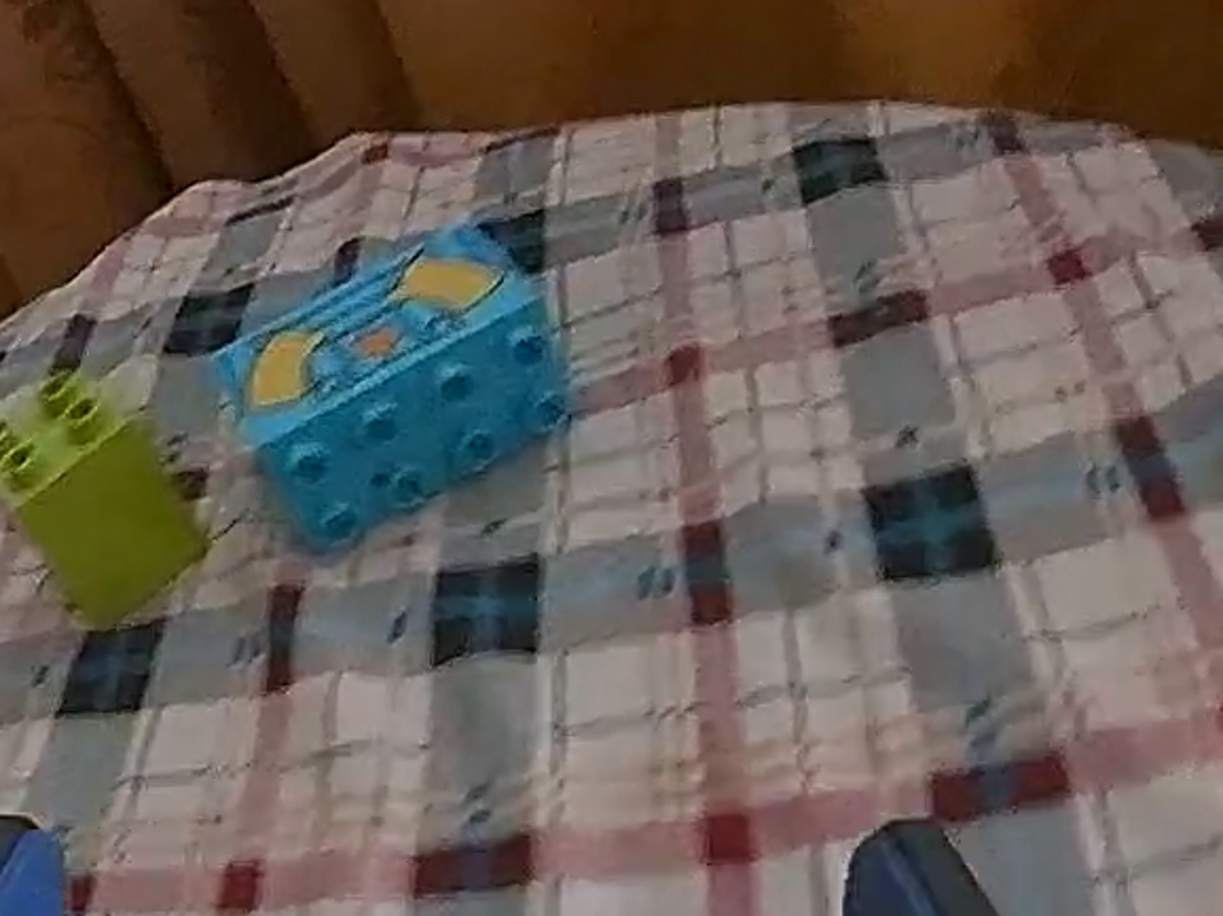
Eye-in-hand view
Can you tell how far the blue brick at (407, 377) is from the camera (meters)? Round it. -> 0.25 m
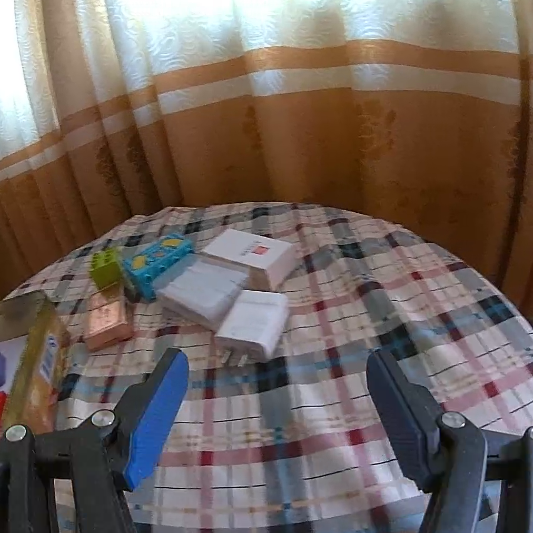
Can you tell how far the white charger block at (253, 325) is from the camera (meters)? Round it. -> 0.21 m
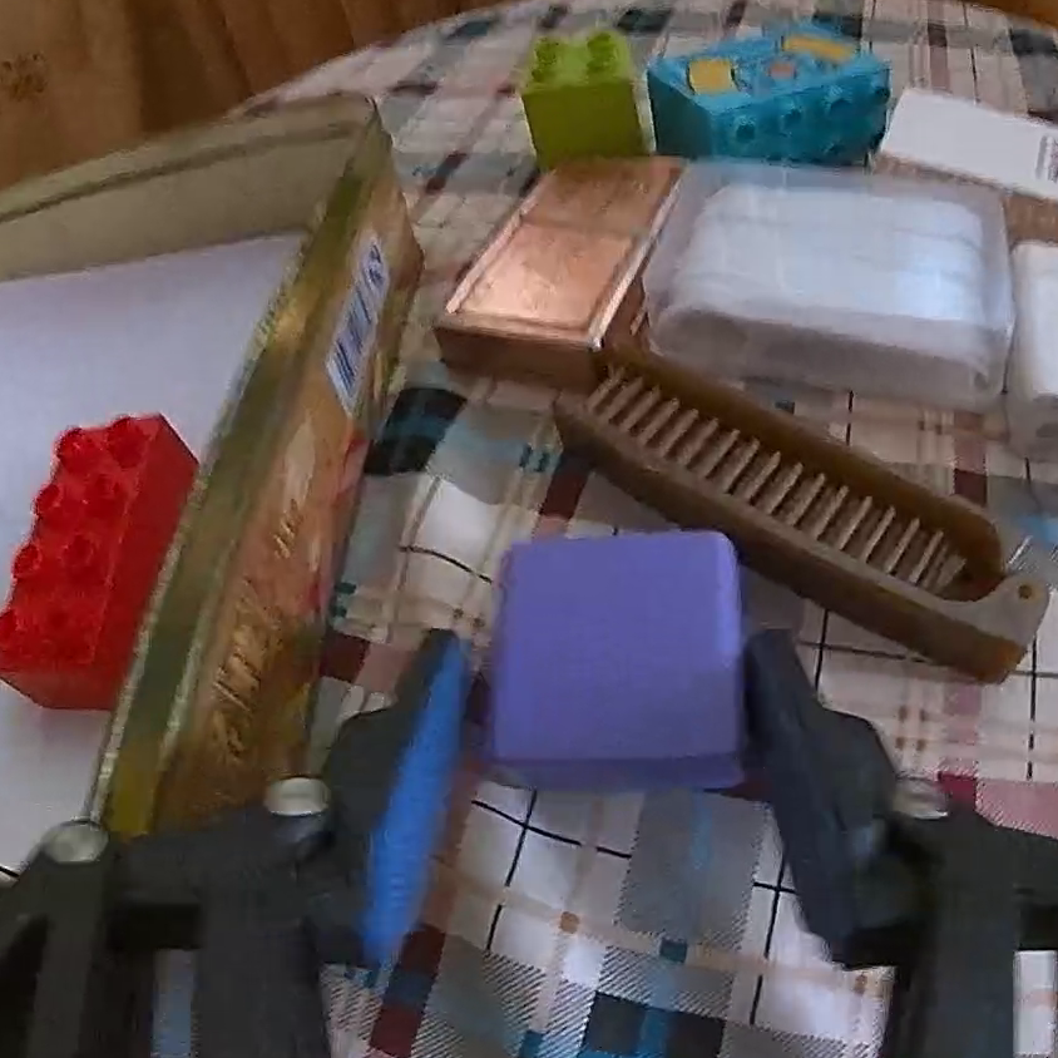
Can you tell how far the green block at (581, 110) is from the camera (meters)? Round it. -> 0.20 m
